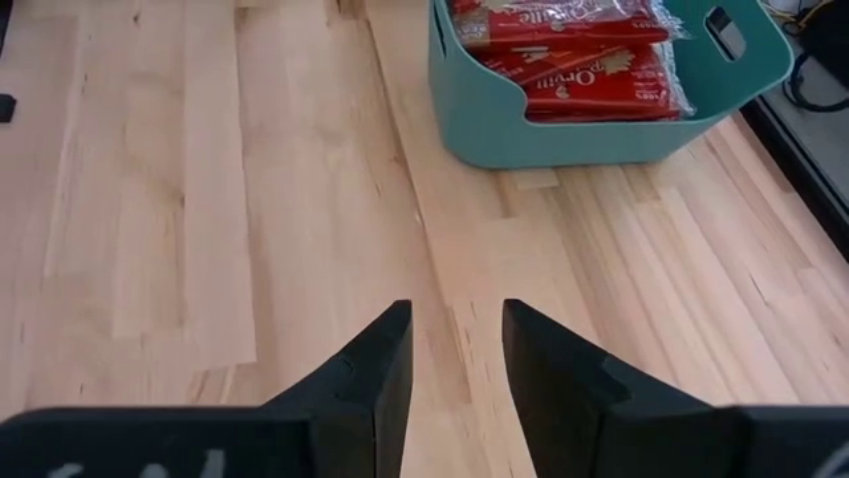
the basket near (x=491, y=137) lateral displacement = right: 1.7 inches
the red popcorn bag near (x=508, y=25) lateral side = right
TCP vertical move in camera frame for the basket near (x=491, y=137) = up
